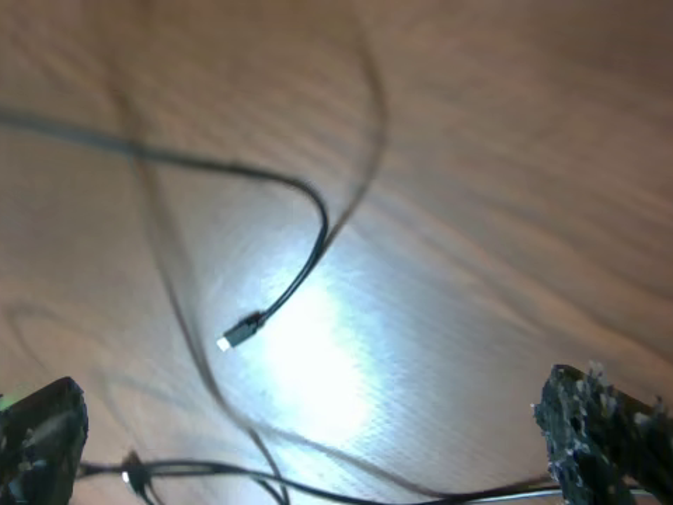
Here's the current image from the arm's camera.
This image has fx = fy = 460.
Q1. What direction, left or right, puts the gripper in line with the small plug near (250, 324)?
A1. left

